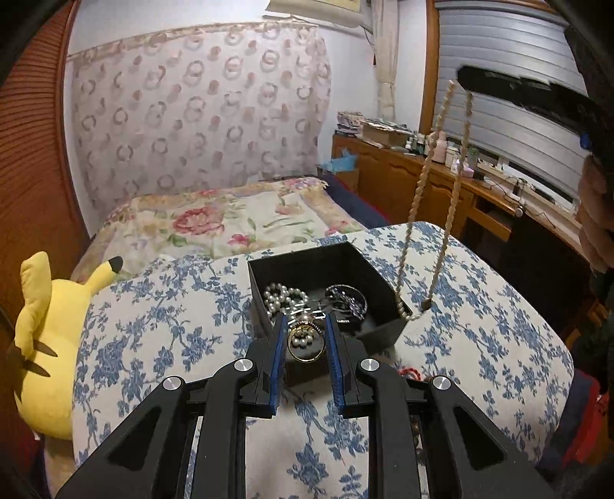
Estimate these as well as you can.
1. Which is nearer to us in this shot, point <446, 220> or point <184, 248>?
In the comparison between point <446, 220> and point <184, 248>, the closer to the camera is point <184, 248>.
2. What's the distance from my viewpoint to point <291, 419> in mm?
Point <291, 419> appears at a camera distance of 173 mm.
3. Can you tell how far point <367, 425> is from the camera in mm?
From where the picture was taken, point <367, 425> is about 169 mm away.
